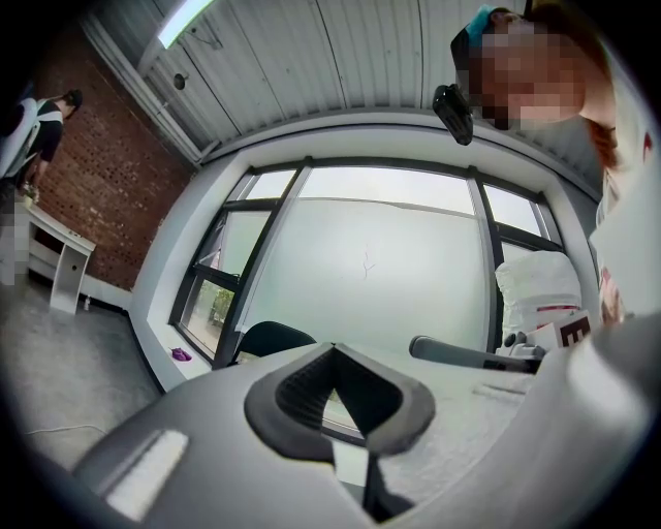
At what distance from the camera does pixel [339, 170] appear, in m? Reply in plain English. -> The camera sees pixel [339, 170] at a depth of 1.38m.
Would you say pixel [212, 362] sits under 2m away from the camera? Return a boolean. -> true
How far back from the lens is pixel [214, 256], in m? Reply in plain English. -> The z-distance from the camera to pixel [214, 256] is 1.48m.
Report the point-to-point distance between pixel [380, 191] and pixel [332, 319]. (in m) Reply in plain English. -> The vector from pixel [380, 191] to pixel [332, 319] has a length of 1.05m.
